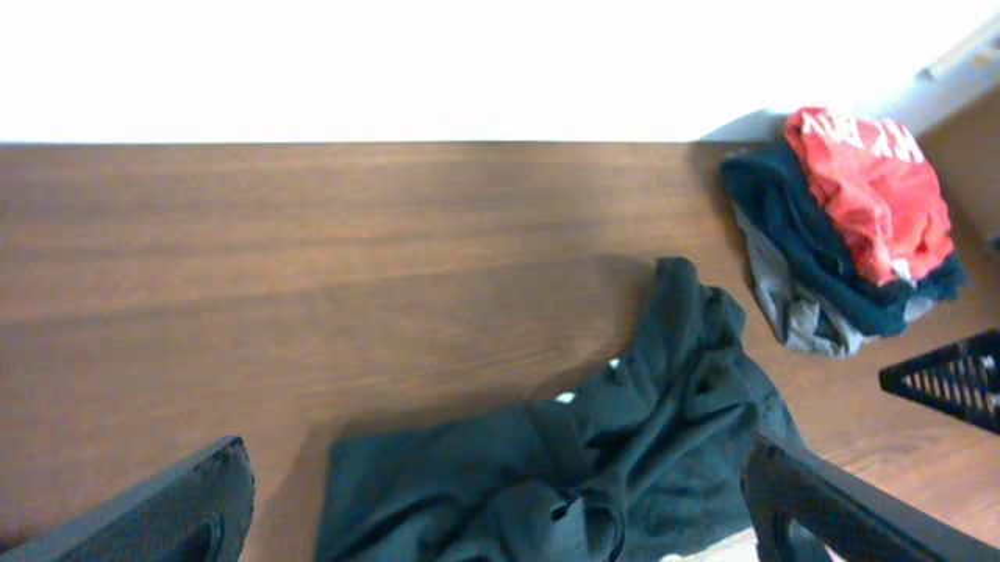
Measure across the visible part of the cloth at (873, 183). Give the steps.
Actual size ~ 20.6 cm
Edges: (831, 113), (928, 273)
Apparent size = sqrt((928 - 831)**2 + (273 - 113)**2) = 187 px
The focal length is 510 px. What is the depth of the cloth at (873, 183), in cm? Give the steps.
Depth = focal length * actual size / apparent size = 510 * 20.6 / 187 = 56.2 cm
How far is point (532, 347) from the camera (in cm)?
44.9
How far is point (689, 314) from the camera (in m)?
0.47
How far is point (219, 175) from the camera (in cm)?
42.5
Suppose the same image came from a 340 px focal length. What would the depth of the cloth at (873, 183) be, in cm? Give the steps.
Depth = focal length * actual size / apparent size = 340 * 20.6 / 187 = 37.5 cm
